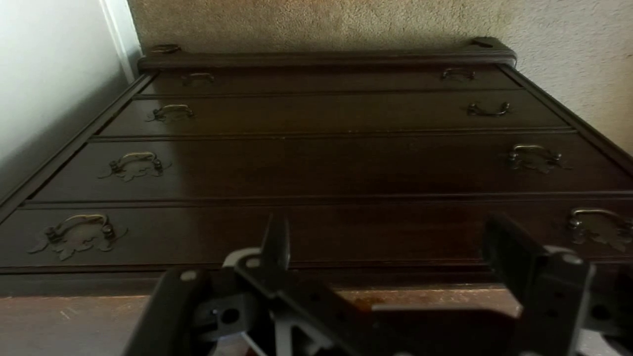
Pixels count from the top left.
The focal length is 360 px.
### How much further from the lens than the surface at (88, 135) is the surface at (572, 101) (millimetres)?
around 444 millimeters

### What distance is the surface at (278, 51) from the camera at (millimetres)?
around 947 millimeters

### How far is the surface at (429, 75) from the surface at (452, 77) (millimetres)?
around 48 millimeters

